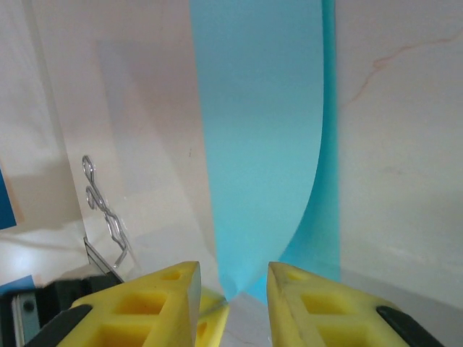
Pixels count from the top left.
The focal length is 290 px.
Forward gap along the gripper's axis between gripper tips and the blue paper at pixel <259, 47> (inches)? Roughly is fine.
About 3in.

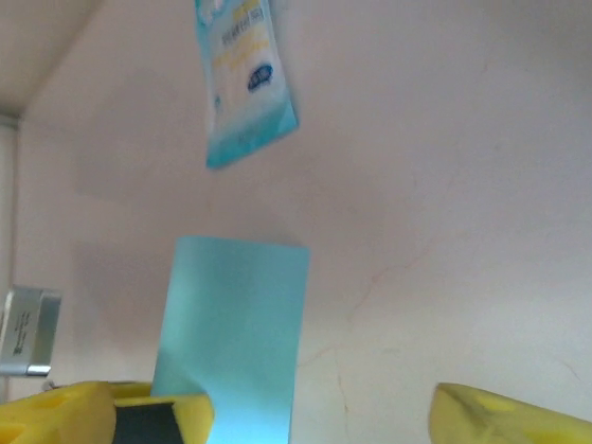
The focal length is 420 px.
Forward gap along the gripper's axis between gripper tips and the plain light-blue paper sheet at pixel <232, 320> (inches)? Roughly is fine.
About 6in.

